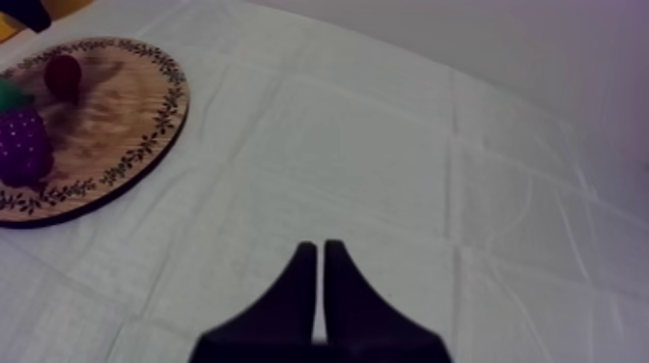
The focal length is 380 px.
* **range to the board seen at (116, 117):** 354mm
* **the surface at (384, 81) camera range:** 511mm
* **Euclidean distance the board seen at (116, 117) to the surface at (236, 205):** 179mm
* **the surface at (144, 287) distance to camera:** 251mm
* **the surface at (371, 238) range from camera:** 332mm
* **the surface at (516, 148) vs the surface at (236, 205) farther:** The surface at (516, 148)
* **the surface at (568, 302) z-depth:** 330mm
